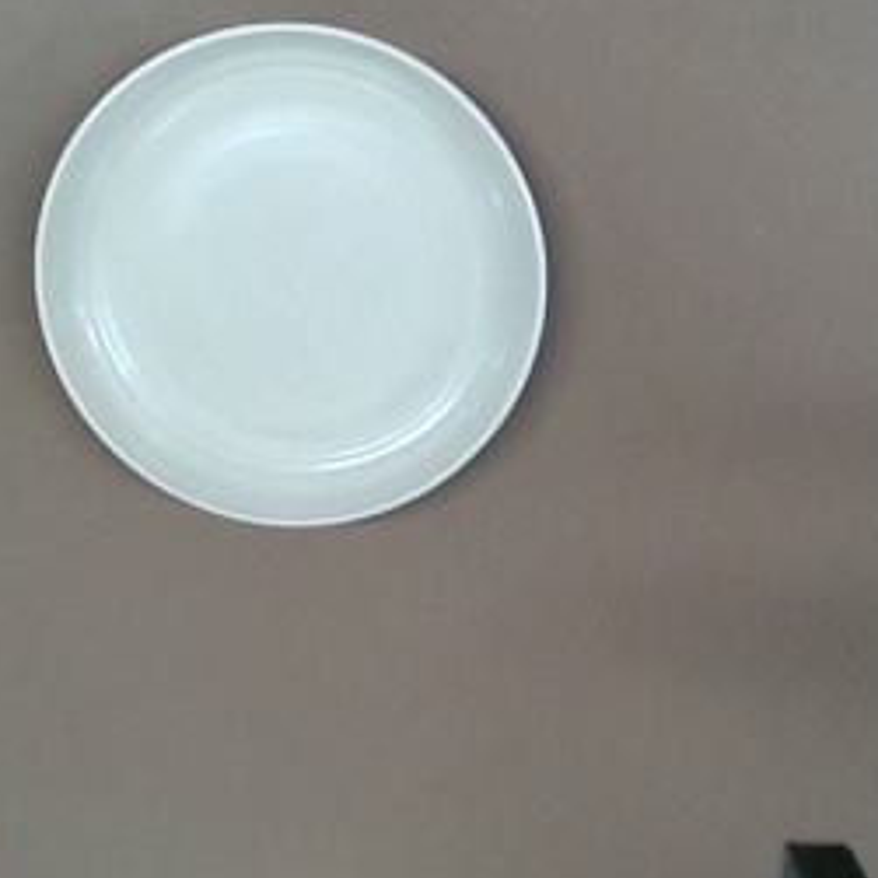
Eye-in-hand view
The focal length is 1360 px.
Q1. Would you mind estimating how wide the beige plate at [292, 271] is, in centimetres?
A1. 20.1

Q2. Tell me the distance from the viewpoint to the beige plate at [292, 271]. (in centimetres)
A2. 54.6

